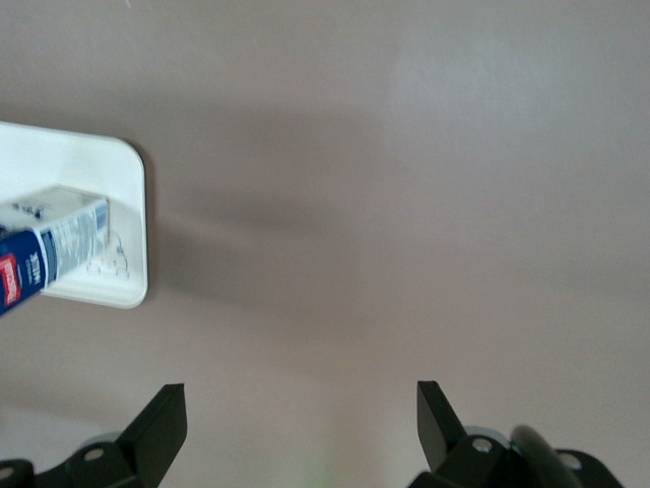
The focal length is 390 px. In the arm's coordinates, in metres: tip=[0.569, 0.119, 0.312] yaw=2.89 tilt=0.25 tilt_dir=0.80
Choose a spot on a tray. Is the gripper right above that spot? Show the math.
Tray: at (124, 203)
Going straight down, the gripper lands at: (349, 207)
Error right in the picture ≈ -0.276 m
Error up in the picture ≈ 0.004 m
Picture right, in the arm's axes = (cos(yaw), sin(yaw)) = (cos(2.89), sin(2.89)) = (-0.969, 0.249)
Picture up, in the arm's axes = (-sin(yaw), cos(yaw)) = (-0.249, -0.969)
Move = error right × picture right + error up × picture up = -0.276 × (-0.969, 0.249) + 0.004 × (-0.249, -0.969) = (0.266, -0.073) m
Target = tip + move = (0.569, 0.119) + (0.266, -0.073) = (0.835, 0.046) m
Length of the move = √(0.266² + (-0.073)²) = 0.276 m
Lined up (within 0.02 m)? 0.276 ≥ 0.02, so no
